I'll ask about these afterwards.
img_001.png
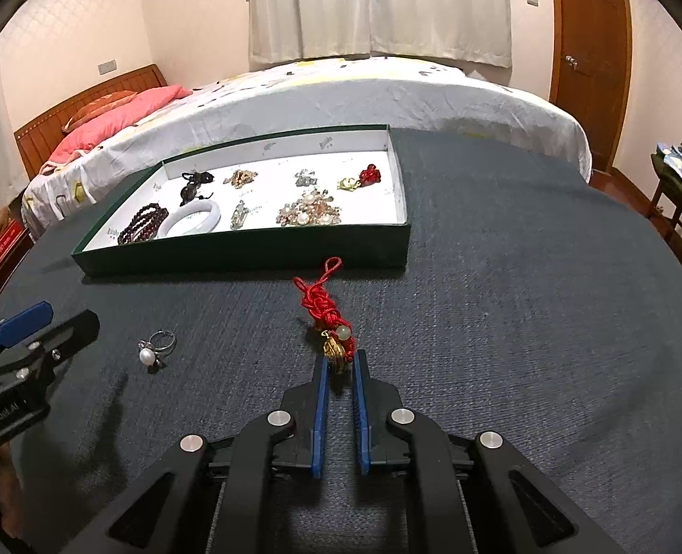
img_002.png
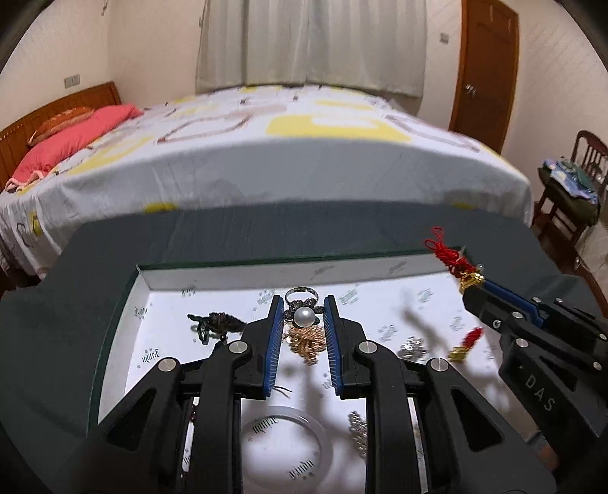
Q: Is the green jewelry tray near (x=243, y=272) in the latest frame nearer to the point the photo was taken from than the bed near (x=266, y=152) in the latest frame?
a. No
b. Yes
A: b. Yes
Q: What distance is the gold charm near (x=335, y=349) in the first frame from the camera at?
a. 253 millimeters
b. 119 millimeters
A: b. 119 millimeters
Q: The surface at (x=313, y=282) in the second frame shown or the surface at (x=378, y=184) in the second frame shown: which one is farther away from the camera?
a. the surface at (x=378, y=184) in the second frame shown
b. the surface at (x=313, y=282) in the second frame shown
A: a. the surface at (x=378, y=184) in the second frame shown
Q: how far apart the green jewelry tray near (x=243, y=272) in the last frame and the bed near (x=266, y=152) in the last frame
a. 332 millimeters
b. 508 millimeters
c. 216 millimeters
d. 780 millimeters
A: c. 216 millimeters
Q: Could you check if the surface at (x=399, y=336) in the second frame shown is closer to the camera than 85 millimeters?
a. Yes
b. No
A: b. No
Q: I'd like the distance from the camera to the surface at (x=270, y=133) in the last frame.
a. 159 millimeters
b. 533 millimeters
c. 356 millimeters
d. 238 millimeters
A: c. 356 millimeters
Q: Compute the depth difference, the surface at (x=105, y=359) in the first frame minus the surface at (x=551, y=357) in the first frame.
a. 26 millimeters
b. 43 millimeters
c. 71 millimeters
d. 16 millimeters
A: a. 26 millimeters
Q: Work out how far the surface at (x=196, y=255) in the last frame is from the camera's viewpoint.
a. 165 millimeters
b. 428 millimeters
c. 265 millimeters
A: c. 265 millimeters
